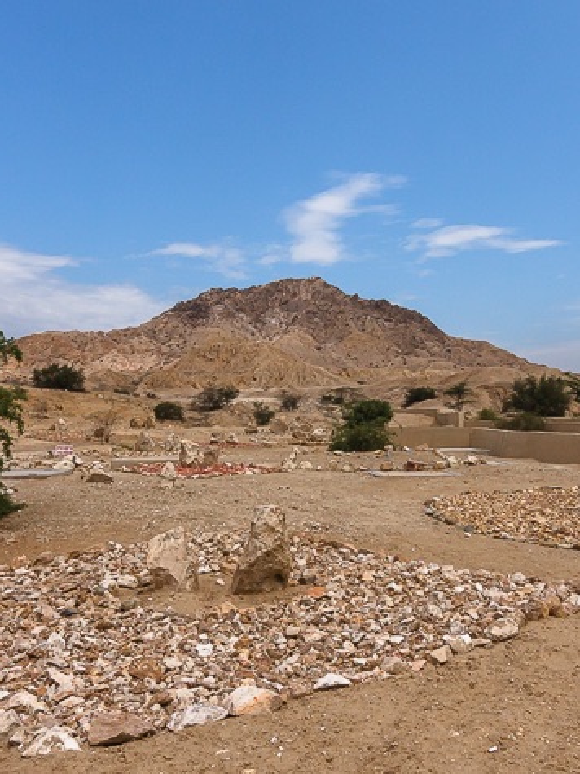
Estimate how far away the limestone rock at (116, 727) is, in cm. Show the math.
Opposite edges: (85, 738), (155, 728)
True size: about 37.4 cm
Size in pixels = sqrt((155 - 85)^2 + (738 - 728)^2) = 71 px
Focal length: about 750 px
Distance from the camera = focal length * true size / size in pixels = 750 * 37.4 / 71 = 395.1 cm
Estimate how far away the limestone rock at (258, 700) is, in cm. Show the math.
Opposite edges: (224, 703), (283, 698)
True size: about 33.8 cm
Size in pixels = sqrt((283 - 224)^2 + (703 - 698)^2) = 59 px
Distance from the camera = focal length * true size / size in pixels = 750 * 33.8 / 59 = 429.7 cm
